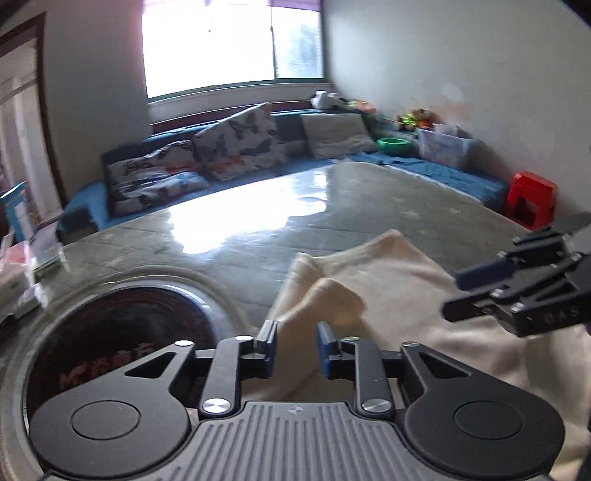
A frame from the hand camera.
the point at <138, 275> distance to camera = 0.30 m
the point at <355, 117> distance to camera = 2.16 m
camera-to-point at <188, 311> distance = 0.25 m
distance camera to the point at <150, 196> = 1.39 m
